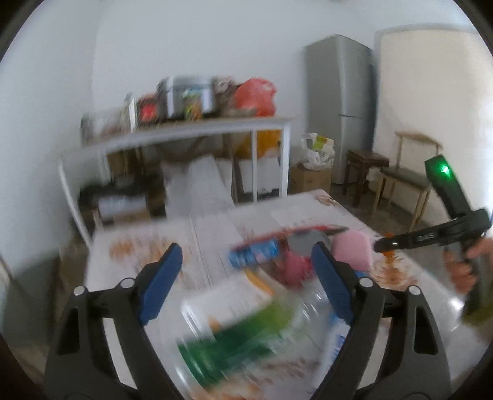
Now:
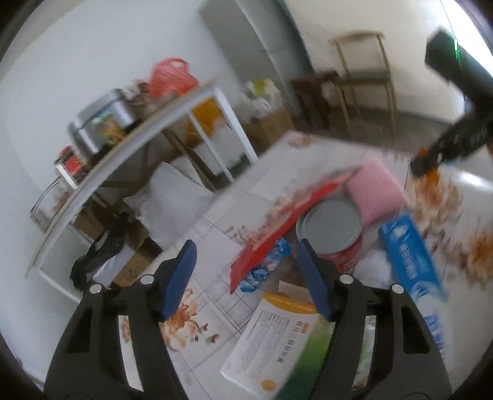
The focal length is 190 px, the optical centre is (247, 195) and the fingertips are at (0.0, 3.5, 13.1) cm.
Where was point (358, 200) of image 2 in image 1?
[336, 248]
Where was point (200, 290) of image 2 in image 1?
[197, 251]
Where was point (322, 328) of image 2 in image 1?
[270, 305]
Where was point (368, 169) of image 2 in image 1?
[356, 236]
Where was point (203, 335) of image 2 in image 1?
[181, 278]
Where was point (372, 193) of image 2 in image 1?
[348, 250]
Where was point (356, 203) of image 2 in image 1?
[334, 249]
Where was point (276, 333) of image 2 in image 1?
[239, 295]
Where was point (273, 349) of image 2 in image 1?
[231, 303]
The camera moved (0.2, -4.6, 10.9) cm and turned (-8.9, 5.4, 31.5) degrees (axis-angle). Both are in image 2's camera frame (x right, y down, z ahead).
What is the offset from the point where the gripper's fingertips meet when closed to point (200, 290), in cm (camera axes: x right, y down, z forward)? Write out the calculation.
Match in image 1: (197, 251)
Lens distortion: too large to triangulate
Depth ≈ 27.7 cm
Right of the camera ≈ -7.7 cm
Down from the camera ≈ 15.6 cm
Offset = (right, down, depth) - fingertips = (-7.7, 15.6, 27.7) - (0.0, 3.5, 13.1) = (-7.7, 12.1, 14.6) cm
Between the fingers? no
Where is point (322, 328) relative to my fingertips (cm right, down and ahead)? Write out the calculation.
Match in image 1: (270, 305)
Lens distortion: too large to triangulate
Depth ≈ 13.7 cm
Right of the camera ≈ 7.2 cm
Down from the camera ≈ 12.7 cm
Offset = (right, down, depth) - fingertips = (7.2, 12.7, 13.7) - (0.0, 3.5, 13.1) = (7.2, 9.2, 0.6) cm
Between the fingers? no
